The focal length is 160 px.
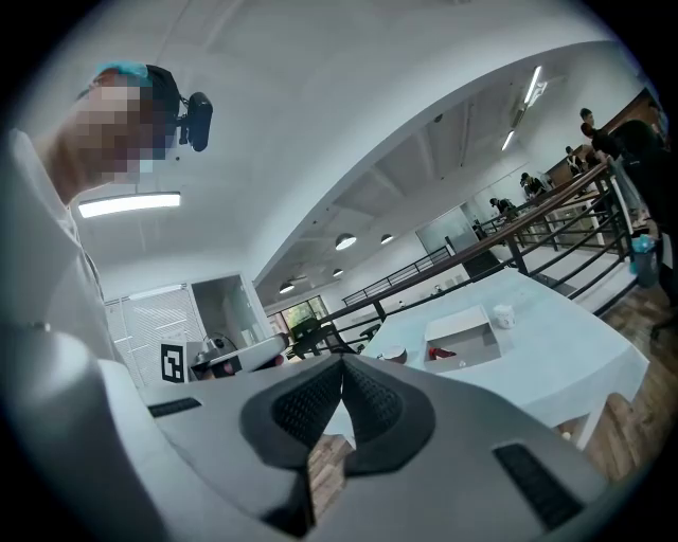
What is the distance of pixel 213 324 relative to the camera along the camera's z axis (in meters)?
3.378

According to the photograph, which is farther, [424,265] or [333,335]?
[424,265]

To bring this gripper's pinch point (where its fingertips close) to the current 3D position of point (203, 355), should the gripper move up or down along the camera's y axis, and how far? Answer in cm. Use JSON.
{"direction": "down", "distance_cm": 5.7}

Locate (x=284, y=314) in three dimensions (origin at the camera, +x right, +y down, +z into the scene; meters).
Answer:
(-2.236, 1.614, 5.990)

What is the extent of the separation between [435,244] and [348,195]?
4.171 meters

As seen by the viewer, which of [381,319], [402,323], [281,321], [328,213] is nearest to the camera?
[402,323]

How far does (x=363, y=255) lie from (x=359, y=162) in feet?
19.508

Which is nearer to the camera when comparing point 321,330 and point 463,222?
point 321,330

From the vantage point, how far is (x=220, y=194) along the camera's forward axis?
7.668ft

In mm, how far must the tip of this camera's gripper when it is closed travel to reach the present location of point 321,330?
1678

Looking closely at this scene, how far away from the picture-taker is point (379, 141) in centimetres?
118.8

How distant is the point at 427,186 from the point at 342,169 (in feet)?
18.416

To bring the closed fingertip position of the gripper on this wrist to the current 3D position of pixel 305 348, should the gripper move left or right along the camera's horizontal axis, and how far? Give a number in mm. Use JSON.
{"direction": "left", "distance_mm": 334}

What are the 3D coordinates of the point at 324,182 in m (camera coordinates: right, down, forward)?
(-0.182, -1.012, 1.614)

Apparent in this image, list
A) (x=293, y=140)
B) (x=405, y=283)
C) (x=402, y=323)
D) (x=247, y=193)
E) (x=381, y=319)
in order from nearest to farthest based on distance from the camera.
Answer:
(x=402, y=323) → (x=405, y=283) → (x=381, y=319) → (x=293, y=140) → (x=247, y=193)

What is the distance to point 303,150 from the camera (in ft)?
5.658

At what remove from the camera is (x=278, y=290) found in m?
5.553

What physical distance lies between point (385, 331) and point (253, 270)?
2.646 meters

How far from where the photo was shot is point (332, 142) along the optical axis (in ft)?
4.842

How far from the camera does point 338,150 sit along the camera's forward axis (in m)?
1.452

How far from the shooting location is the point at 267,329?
8.419 feet

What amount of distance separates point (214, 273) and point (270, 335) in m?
1.448

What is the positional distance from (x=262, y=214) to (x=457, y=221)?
665.1 cm

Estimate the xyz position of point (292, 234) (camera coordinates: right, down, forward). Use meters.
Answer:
(-0.662, -0.545, 2.102)

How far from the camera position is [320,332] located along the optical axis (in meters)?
1.642

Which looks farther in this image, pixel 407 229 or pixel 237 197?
pixel 407 229

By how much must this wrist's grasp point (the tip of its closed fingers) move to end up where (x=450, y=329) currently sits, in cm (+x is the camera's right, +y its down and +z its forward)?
(42.8, 16.1, 41.8)
